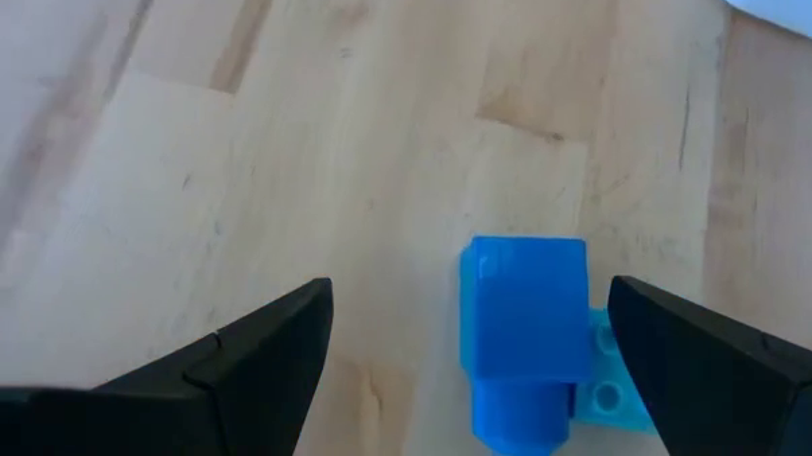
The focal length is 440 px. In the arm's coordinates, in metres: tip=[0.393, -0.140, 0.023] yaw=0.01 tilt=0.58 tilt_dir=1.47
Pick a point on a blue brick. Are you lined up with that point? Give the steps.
Blue brick: pixel (523, 323)
Where the gripper would land: (470, 295)
Offset right in the picture ~ 0.014 m
Offset up in the picture ~ -0.008 m
Picture right, in the arm's axes = (cos(yaw), sin(yaw)) = (cos(0.01), sin(0.01)) = (1.000, 0.010)
Picture up, in the arm's axes = (-sin(yaw), cos(yaw)) = (-0.010, 1.000)
Move = offset right * picture right + offset up * picture up = 0.014 * (1.000, 0.010) + (-0.008) * (-0.010, 1.000) = (0.014, -0.008) m
Target = tip + move = (0.393, -0.140) + (0.014, -0.008) = (0.407, -0.148) m
Distance to move = sqrt(0.014**2 + (-0.008)**2) = 0.016 m
Lined up (within 0.02 m)? 0.016 < 0.02, so yes
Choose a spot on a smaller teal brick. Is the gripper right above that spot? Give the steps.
Smaller teal brick: pixel (607, 392)
Where the gripper would land: (470, 295)
Offset right in the picture ~ 0.040 m
Offset up in the picture ~ -0.026 m
Picture right, in the arm's axes = (cos(yaw), sin(yaw)) = (cos(0.01), sin(0.01)) = (1.000, 0.010)
Picture up, in the arm's axes = (-sin(yaw), cos(yaw)) = (-0.010, 1.000)
Move = offset right * picture right + offset up * picture up = 0.040 * (1.000, 0.010) + (-0.026) * (-0.010, 1.000) = (0.040, -0.026) m
Target = tip + move = (0.393, -0.140) + (0.040, -0.026) = (0.433, -0.166) m
Distance to move = sqrt(0.040**2 + (-0.026)**2) = 0.048 m
Lined up (within 0.02 m)? 0.048 >= 0.02, so no
